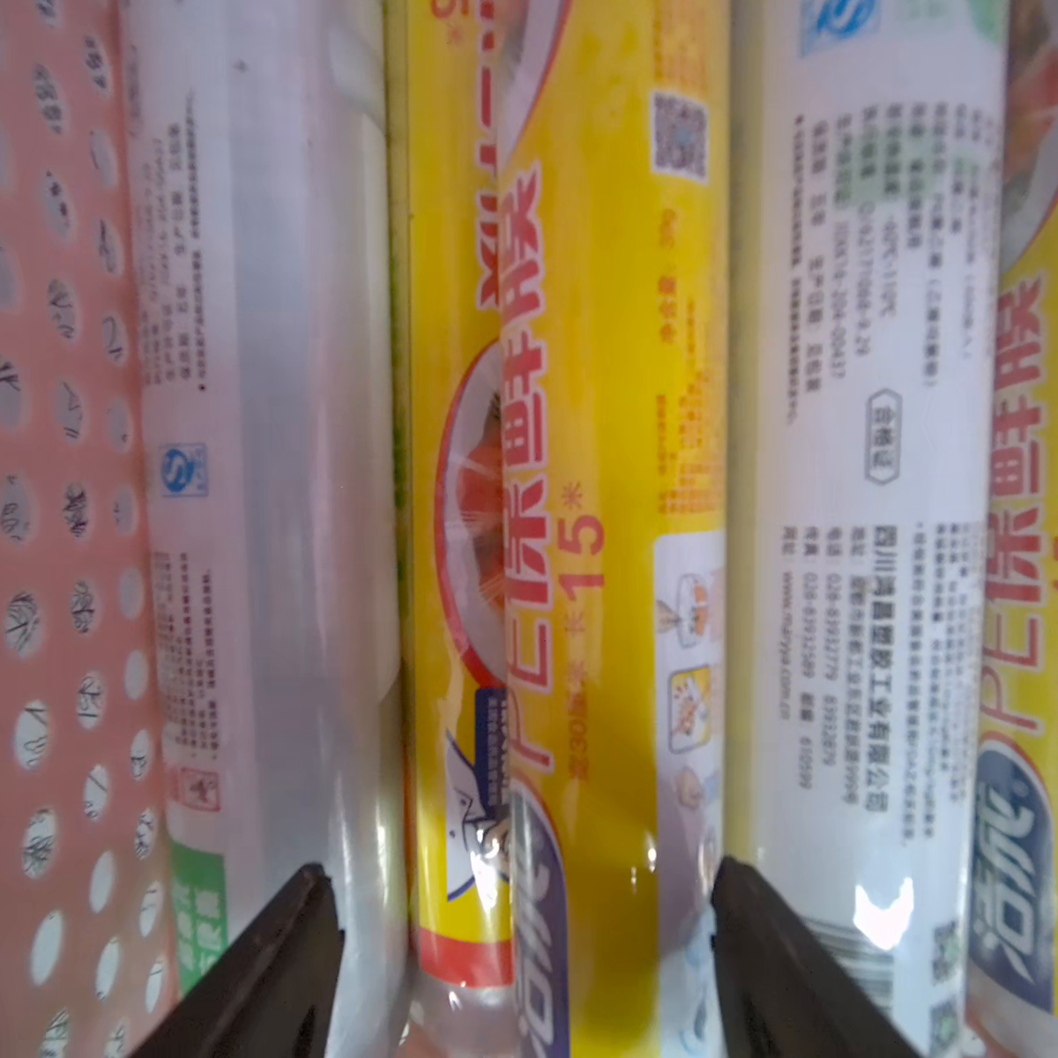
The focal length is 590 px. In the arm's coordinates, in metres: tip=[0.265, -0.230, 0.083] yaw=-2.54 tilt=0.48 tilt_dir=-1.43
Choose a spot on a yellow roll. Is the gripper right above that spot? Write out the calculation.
Yellow roll: at (560, 547)
Where the gripper would land: (531, 867)
Offset right in the picture ≈ 0.004 m
Offset up in the picture ≈ 0.050 m
Picture right, in the arm's axes = (cos(yaw), sin(yaw)) = (cos(-2.54), sin(-2.54)) = (-0.824, -0.566)
Picture up, in the arm's axes = (-sin(yaw), cos(yaw)) = (0.566, -0.824)
Move = offset right × picture right + offset up × picture up = 0.004 × (-0.824, -0.566) + 0.050 × (0.566, -0.824) = (0.025, -0.043) m
Goal = tip + move = (0.265, -0.230) + (0.025, -0.043) = (0.290, -0.273) m
Length of the move = √(0.025² + (-0.043)²) = 0.050 m
Lined up (within 0.02 m)? 0.050 ≥ 0.02, so no
